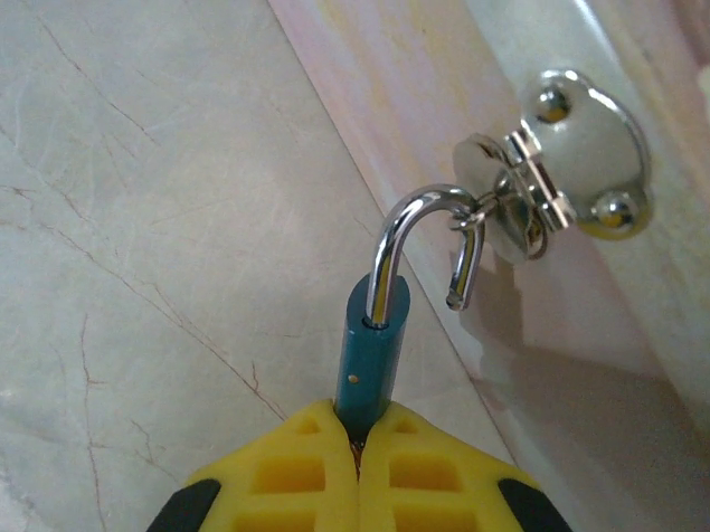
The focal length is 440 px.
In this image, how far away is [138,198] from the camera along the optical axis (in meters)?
0.11

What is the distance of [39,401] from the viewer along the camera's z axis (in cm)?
10.1

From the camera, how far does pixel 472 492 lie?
0.06 m

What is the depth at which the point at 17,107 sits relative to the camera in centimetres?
10.8

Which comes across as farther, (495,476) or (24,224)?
(24,224)

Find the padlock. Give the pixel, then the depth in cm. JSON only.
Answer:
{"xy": [369, 355], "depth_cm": 7.7}

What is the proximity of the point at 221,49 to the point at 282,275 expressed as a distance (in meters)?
0.07

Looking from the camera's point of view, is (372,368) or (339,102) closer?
(372,368)

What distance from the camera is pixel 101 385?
105mm

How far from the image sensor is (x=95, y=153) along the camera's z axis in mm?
111

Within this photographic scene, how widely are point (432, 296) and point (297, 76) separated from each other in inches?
2.96

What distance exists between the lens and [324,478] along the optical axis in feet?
0.21

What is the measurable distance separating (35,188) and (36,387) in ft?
0.16

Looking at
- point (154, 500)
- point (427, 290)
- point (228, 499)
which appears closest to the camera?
point (228, 499)

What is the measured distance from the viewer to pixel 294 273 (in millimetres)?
120

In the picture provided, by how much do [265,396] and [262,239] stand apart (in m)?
0.04

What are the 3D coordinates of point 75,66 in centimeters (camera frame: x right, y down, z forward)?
(-7.3, -5.2, 11.3)

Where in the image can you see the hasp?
[557, 165]

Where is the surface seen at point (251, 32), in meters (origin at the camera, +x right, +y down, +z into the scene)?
(-0.030, -0.068, 0.126)
